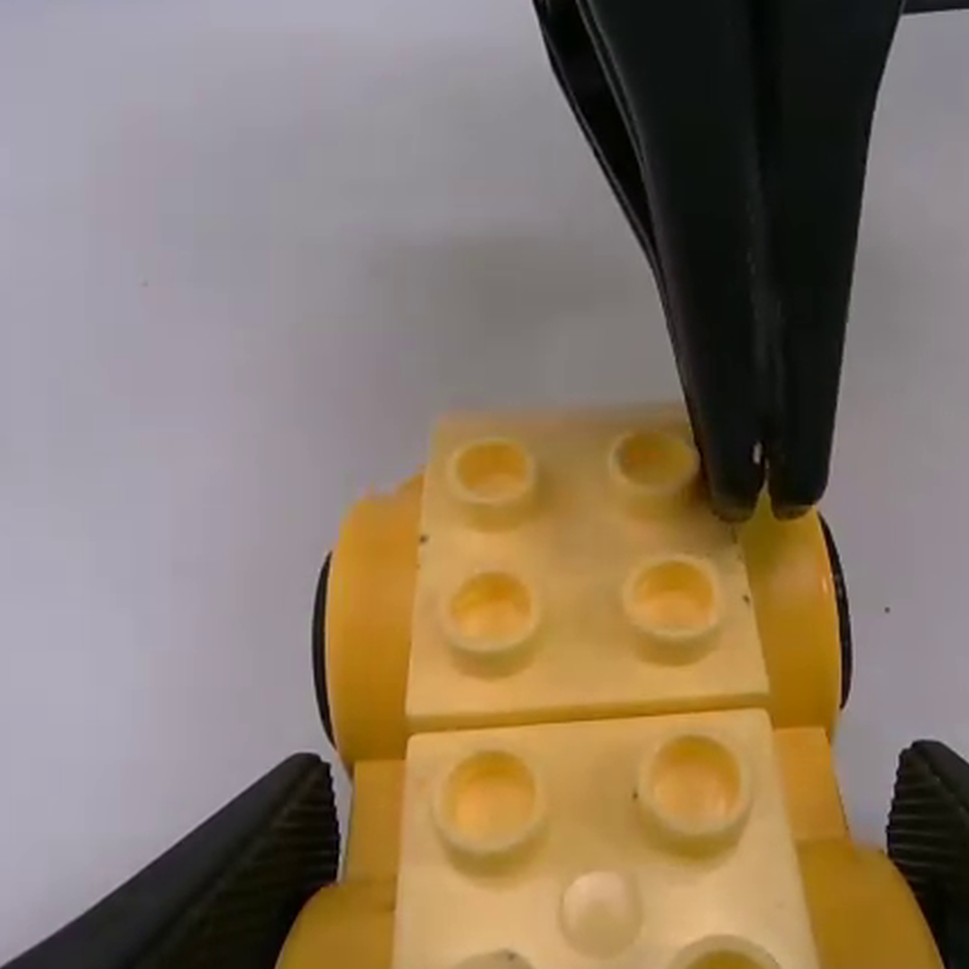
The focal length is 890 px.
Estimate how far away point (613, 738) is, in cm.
7.8
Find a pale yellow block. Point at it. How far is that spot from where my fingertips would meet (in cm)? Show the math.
Where the fingertips would meet: at (617, 799), depth ≈ 9.5 cm
Pale yellow block: at (581, 856), depth ≈ 7.1 cm
Forward = object depth - fingertip depth = 7.1 - 9.5 = -2.4 cm
Right of the fingertips ≈ -0.3 cm
Down from the fingertips ≈ -0.4 cm
Distance = sqrt(forward^2 + right^2 + down^2) = sqrt((-2.4)^2 + (-0.3)^2 + (-0.4)^2) = 2.5 cm
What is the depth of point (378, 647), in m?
0.092
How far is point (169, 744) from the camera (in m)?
0.119
